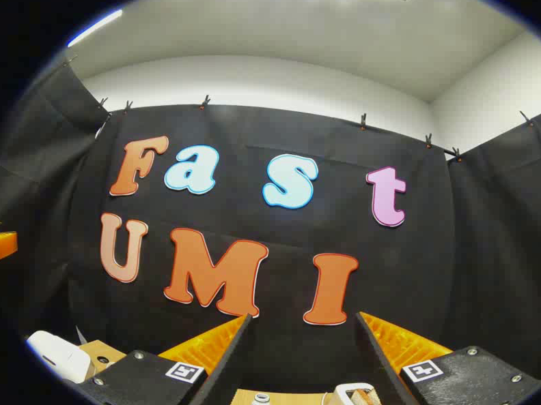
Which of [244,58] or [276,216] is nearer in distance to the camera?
[276,216]

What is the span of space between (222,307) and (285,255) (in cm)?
31.5

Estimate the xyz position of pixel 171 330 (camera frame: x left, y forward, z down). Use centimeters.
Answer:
(41.7, 66.2, 54.8)

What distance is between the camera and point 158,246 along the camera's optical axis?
760 mm

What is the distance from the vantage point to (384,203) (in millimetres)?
793

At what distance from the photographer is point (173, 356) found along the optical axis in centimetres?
7.6

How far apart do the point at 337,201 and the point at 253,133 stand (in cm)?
48.8

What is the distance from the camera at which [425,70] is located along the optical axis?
1270 mm

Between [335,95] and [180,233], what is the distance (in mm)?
1499

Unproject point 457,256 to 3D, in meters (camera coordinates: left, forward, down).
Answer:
(-0.850, 0.710, 0.266)

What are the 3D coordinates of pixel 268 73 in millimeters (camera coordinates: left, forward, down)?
(60, 1467, -1160)

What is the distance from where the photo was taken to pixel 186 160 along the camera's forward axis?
888 mm

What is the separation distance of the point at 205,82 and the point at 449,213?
5.974ft

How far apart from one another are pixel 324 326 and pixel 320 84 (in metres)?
1.79

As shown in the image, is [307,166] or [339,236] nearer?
[339,236]

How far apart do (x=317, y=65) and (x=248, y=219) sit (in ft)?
6.06

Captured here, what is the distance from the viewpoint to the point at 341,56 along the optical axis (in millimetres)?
1484

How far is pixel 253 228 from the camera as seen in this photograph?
76.8cm

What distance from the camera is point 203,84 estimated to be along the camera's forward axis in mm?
1369

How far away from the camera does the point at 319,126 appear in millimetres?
939

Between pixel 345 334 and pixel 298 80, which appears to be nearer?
pixel 345 334
